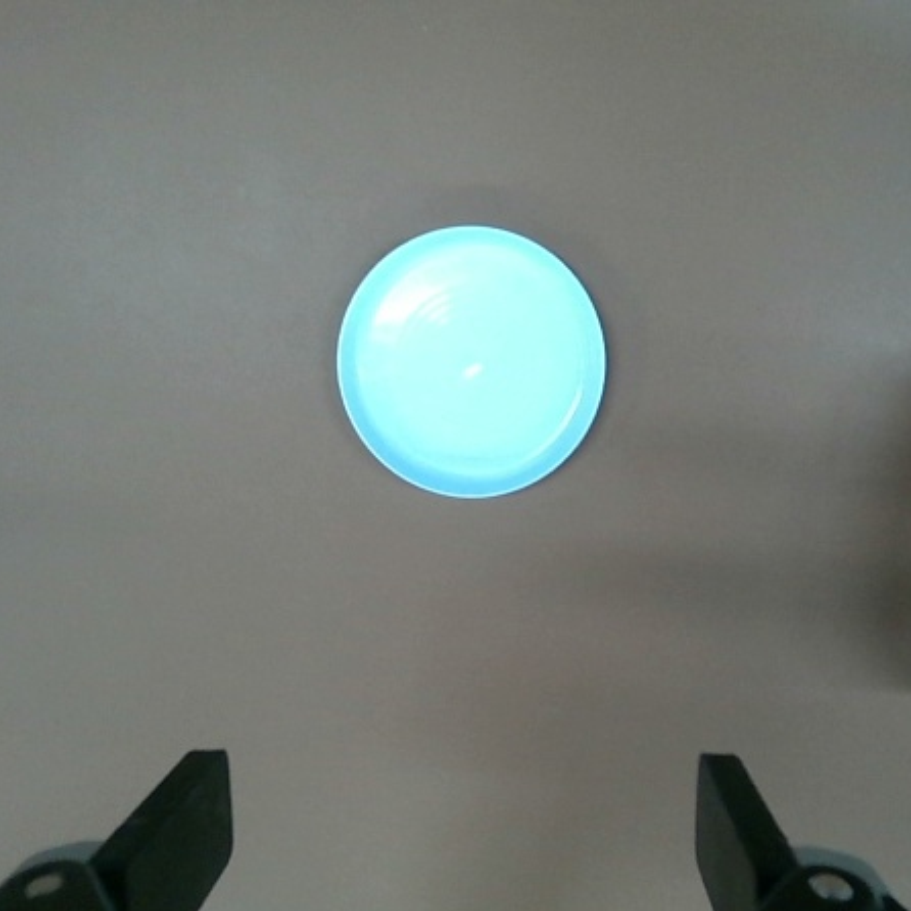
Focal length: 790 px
light blue plate (x, y): column 472, row 362
